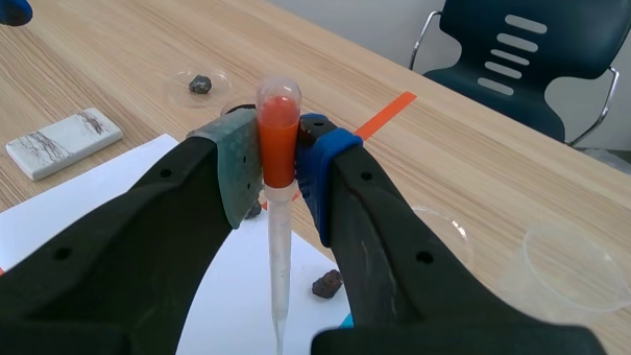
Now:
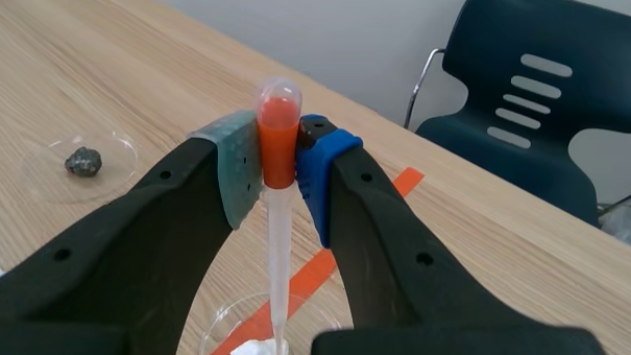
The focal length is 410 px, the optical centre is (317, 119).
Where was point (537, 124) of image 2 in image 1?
[519, 74]
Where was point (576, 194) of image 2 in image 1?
[547, 130]
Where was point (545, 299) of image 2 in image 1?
[488, 161]
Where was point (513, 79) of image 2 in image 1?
[499, 36]
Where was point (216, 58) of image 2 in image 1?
[266, 19]
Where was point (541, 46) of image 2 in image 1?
[522, 8]
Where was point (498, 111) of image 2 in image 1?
[486, 64]
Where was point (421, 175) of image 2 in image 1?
[417, 96]
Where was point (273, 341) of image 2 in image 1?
hidden
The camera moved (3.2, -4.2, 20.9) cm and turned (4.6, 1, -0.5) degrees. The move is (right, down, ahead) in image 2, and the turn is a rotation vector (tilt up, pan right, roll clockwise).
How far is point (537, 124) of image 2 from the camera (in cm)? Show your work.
In image 1: (519, 74)
Lens distortion: small
With the camera's turn undone = (519, 74) rotated by (-4.6, -1, 0.5) degrees = (509, 109)
Shift in x = 509 - 537 = -28 px
Pixels from centre = 509 - 317 = 192 px
Depth = (focal length * move right - pixels from centre * move ahead) / shift = (410 * 3.2 - 192 * 20.9) / (-28) = (1312 - 4012.8) / (-28) = -2700.8 / (-28) = 96.5 cm
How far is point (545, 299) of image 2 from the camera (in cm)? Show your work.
In image 1: (488, 161)
Lens distortion: small
With the camera's turn undone = (488, 161) rotated by (-4.6, -1, 0.5) degrees = (481, 196)
Shift in y = 196 - 299 = -103 px
Pixels from centre = 196 - 119 = 77 px
Depth = (focal length * move down - pixels from centre * move ahead) / shift = (410 * (-4.2) - 77 * 20.9) / (-103) = (-1722 - 1609.3) / (-103) = -3331.3 / (-103) = 32.3 cm
